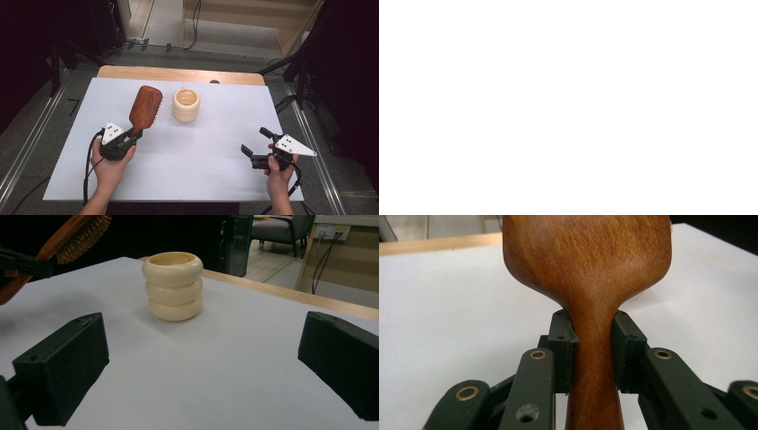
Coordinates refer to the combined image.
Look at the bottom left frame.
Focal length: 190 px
the cup at (174, 285) aperture needed ... 0.096 m.
depth to the cup at (174, 285) ... 0.304 m.
